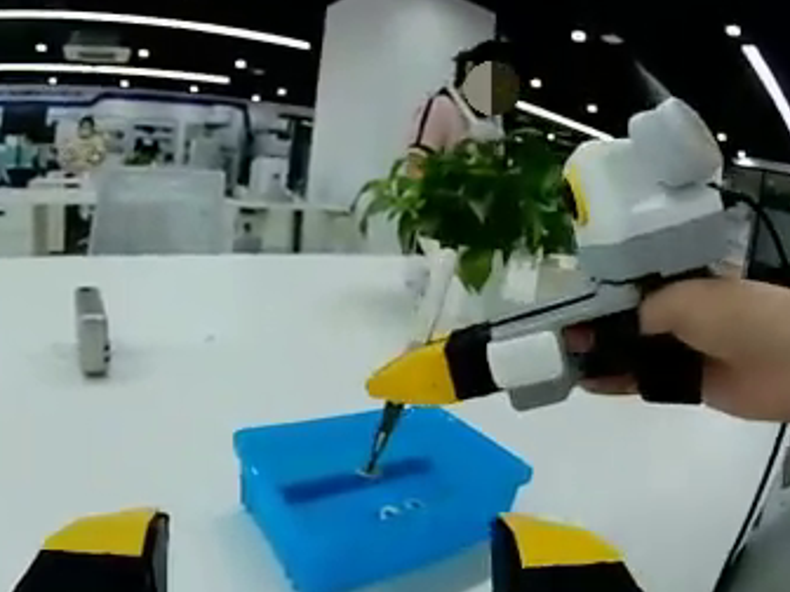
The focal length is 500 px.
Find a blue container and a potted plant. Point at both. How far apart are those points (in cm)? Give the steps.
Blue container: pixel (431, 513), depth: about 25.2 cm
Potted plant: pixel (487, 200), depth: about 71.5 cm
Gap across the image: about 30.4 cm
Depth gap = 71.5 - 25.2 = 46.3 cm
Straight-line distance = sqrt(gap across the image^2 + depth gap^2) = sqrt(30.4^2 + 46.3^2) = 55.4 cm
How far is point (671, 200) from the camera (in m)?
0.170
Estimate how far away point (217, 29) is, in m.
4.419
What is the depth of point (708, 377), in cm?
17.5
